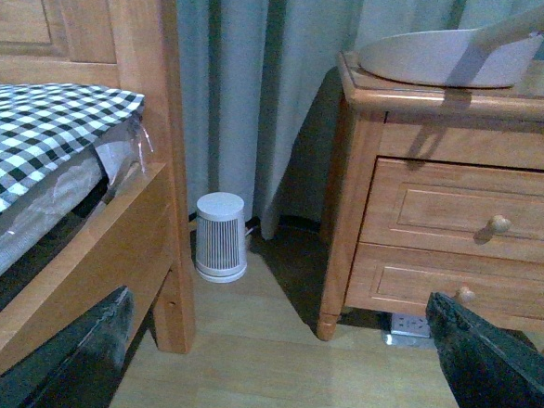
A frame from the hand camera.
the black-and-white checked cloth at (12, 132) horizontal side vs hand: left
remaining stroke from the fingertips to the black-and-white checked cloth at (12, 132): 0.219m
